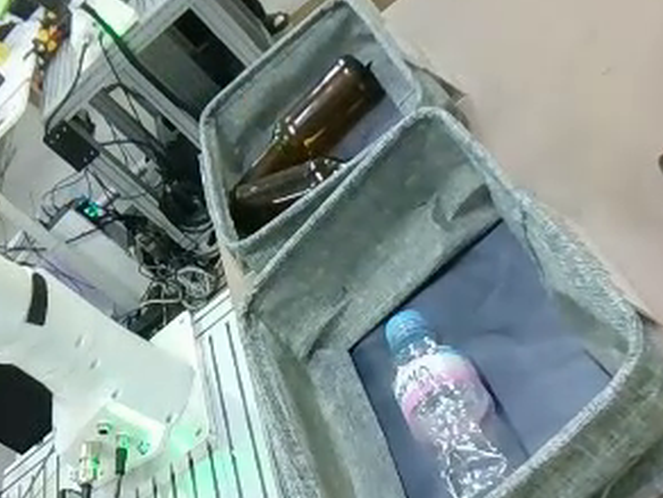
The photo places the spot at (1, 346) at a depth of 84.2 centimeters.
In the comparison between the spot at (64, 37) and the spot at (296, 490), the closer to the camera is the spot at (296, 490).
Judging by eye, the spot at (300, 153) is 84.1 centimeters from the camera.
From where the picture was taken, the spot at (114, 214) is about 247.1 centimeters away.
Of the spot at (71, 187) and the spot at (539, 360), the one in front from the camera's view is the spot at (539, 360).
